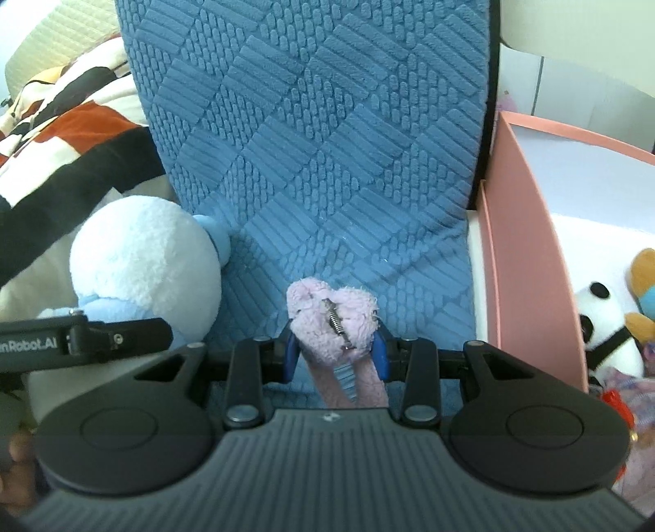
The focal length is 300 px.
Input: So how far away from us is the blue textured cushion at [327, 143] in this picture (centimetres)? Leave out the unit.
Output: 25.8
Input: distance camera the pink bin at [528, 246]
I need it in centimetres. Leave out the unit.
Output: 15.8
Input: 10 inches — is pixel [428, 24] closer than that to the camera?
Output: yes
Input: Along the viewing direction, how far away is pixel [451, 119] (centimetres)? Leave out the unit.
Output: 21.2
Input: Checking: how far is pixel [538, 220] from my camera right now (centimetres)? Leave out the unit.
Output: 14.4
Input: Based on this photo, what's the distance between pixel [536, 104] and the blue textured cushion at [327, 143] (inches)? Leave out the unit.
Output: 38.3
